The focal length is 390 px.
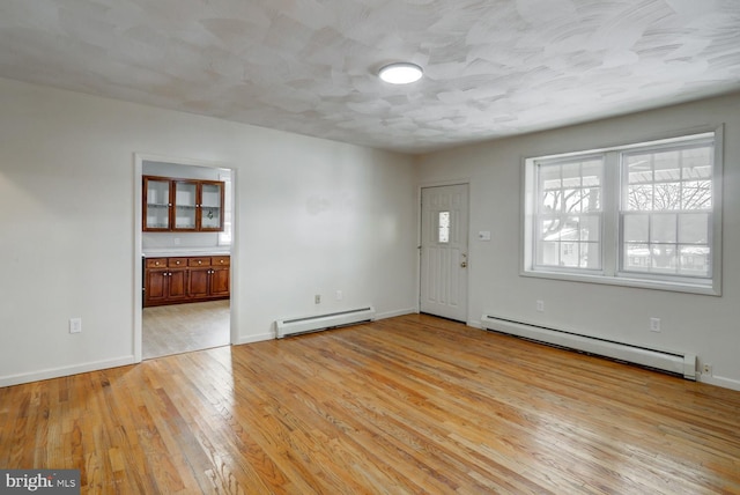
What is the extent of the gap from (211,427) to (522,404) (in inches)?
89.0

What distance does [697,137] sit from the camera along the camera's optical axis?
11.7ft

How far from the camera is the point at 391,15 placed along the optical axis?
215 cm

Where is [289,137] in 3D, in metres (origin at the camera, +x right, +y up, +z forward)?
(-0.99, 1.35, 4.75)

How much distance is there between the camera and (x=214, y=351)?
419 centimetres

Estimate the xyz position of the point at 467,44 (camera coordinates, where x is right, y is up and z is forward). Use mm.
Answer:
(619, 1286, 2455)

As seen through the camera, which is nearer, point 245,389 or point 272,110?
point 245,389

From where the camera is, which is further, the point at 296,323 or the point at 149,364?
the point at 296,323

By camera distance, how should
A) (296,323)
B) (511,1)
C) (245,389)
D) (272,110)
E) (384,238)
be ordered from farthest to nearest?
1. (384,238)
2. (296,323)
3. (272,110)
4. (245,389)
5. (511,1)

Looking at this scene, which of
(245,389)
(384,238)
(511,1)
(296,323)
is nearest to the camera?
(511,1)

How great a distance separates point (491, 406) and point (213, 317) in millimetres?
4277

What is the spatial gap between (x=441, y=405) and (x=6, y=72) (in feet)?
13.8

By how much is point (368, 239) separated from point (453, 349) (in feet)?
6.79

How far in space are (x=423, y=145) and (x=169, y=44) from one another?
3513mm

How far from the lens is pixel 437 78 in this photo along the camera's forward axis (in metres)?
3.00

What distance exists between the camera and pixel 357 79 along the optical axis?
9.97 feet

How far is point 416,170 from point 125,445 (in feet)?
16.5

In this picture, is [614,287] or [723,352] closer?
[723,352]

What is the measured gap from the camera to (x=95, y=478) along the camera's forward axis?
2029mm

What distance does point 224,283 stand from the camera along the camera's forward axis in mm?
7047

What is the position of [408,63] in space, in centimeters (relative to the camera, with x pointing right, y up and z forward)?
(27, 130, 272)

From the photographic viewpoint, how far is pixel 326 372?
3574 millimetres

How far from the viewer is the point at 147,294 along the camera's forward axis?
627cm
